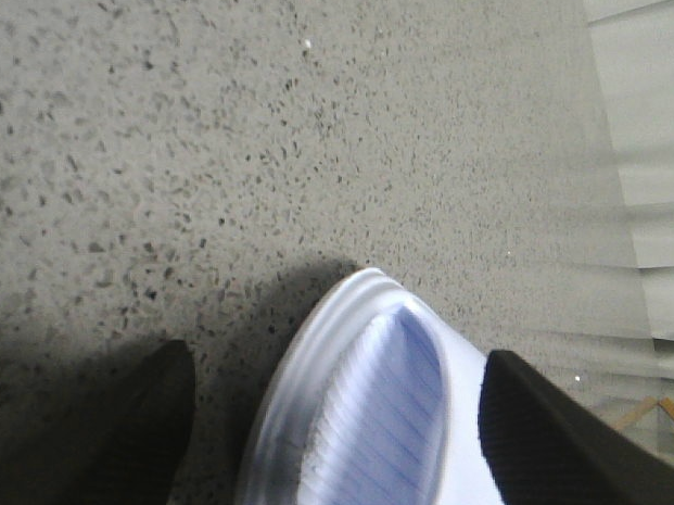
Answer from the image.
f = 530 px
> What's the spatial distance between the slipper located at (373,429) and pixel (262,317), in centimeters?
About 4.9 centimeters
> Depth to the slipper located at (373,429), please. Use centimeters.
About 16.3 centimeters
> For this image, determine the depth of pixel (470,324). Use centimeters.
About 26.8 centimeters
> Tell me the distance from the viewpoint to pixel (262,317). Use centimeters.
About 15.1 centimeters
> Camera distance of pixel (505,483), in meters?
About 0.104 meters
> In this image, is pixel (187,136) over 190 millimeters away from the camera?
No
